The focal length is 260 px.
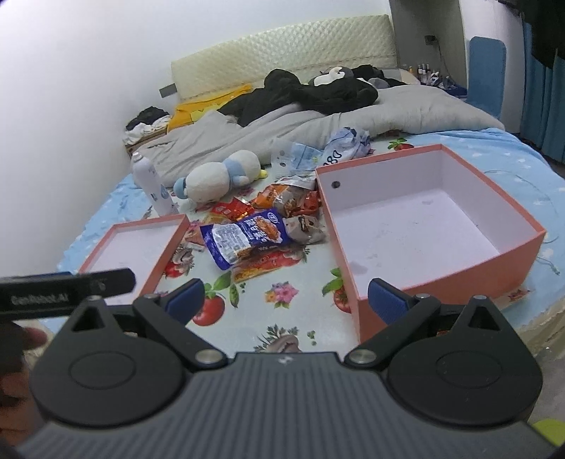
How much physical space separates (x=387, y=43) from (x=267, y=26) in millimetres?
976

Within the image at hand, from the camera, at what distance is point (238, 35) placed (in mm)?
1723

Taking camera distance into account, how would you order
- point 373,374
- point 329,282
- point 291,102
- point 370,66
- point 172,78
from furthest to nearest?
1. point 172,78
2. point 370,66
3. point 291,102
4. point 329,282
5. point 373,374

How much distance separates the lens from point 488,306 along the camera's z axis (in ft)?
0.218

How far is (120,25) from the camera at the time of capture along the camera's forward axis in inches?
59.89

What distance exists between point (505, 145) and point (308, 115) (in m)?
0.751

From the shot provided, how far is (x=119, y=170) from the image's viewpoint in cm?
174.5

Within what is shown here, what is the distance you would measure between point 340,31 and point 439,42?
0.850 meters

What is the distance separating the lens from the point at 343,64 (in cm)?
178.4

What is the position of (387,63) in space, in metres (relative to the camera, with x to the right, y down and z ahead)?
(0.814, -1.257, 1.745)

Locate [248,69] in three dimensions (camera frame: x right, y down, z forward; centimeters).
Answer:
(-30.4, -117.8, 182.8)

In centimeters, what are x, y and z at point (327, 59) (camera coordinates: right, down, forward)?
(31.7, -124.4, 177.3)

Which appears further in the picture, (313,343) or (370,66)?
(370,66)

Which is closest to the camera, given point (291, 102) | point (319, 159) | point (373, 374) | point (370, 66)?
point (373, 374)

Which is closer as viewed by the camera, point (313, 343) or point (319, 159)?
point (313, 343)

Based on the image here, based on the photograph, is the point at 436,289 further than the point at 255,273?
No

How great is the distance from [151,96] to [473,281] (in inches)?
101.78

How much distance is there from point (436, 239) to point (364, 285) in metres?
0.180

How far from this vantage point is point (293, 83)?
1.186 m

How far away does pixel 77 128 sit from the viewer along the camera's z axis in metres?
1.287

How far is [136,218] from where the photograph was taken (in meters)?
0.807

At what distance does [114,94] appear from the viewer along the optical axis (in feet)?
5.421

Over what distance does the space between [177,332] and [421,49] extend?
2445 millimetres
